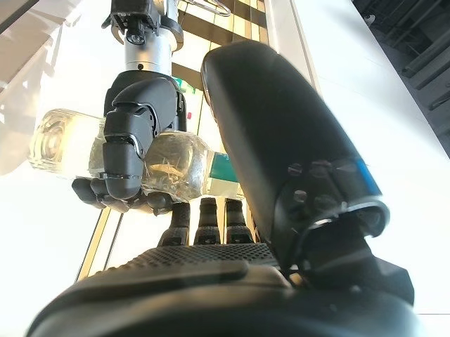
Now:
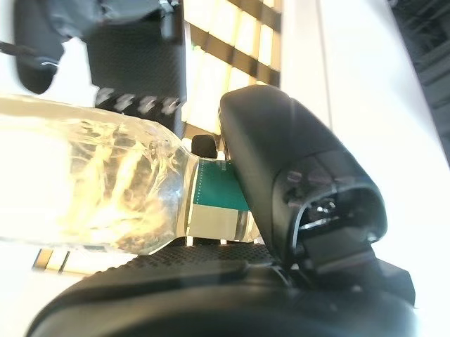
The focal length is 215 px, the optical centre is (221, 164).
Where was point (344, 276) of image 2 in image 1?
on the gripper
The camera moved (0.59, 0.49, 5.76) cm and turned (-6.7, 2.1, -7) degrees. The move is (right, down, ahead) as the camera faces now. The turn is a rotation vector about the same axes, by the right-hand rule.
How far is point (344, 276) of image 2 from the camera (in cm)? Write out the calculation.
Same point in image 1: it moves with the camera, so can't triangulate
Depth by eye ≈ 4.7 cm
